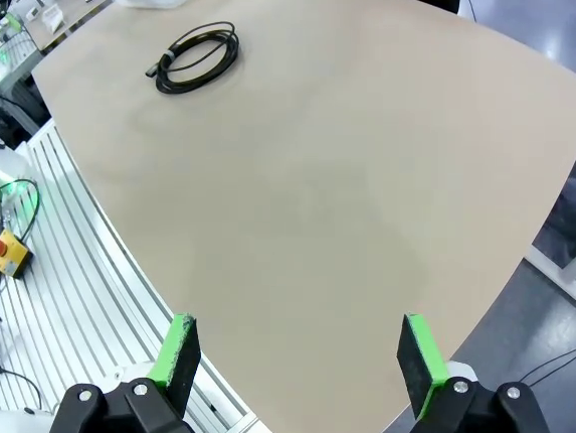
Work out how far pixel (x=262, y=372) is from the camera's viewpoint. About 30.2 cm
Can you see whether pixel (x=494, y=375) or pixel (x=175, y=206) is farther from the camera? Pixel (x=494, y=375)
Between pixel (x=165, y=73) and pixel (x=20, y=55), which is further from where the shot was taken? Pixel (x=20, y=55)
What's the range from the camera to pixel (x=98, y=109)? About 58.1 cm
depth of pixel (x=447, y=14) About 48.9 cm
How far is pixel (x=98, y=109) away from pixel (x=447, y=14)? About 62.6 cm
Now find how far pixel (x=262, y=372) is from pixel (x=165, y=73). About 49.5 cm
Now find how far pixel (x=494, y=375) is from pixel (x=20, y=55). About 261.5 cm
